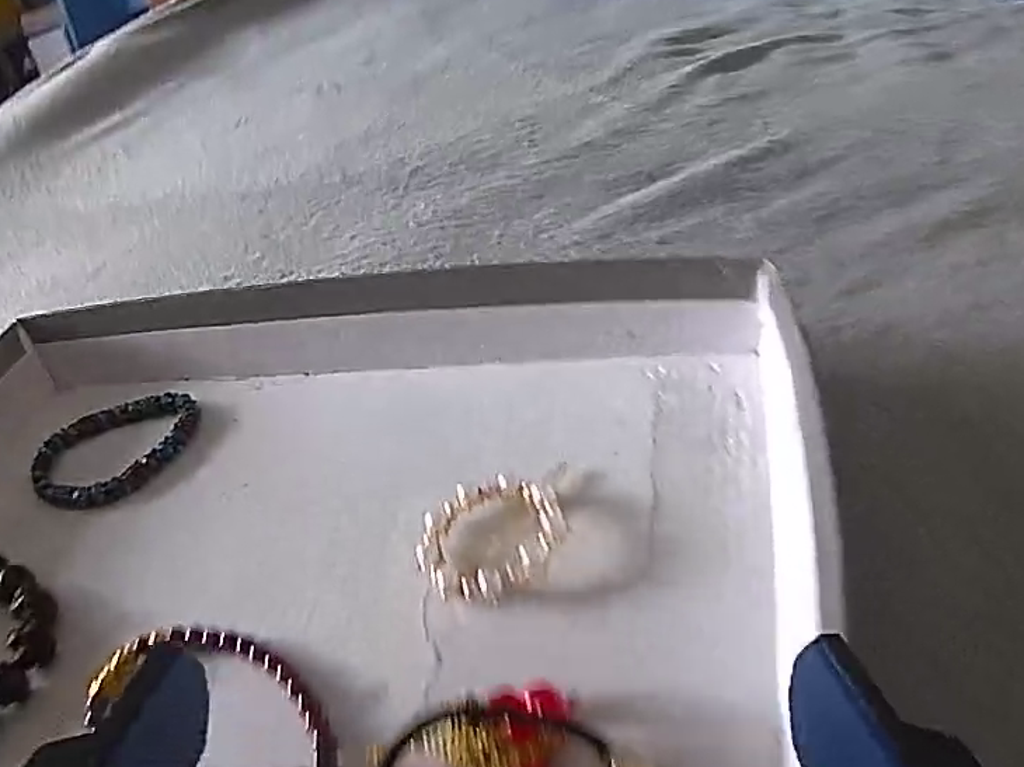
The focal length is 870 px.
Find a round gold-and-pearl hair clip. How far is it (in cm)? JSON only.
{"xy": [519, 571], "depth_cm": 22.0}
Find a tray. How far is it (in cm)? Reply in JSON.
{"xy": [356, 400], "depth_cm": 28.8}
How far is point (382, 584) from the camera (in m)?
0.23
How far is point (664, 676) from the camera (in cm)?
19.0
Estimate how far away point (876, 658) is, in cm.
18.4
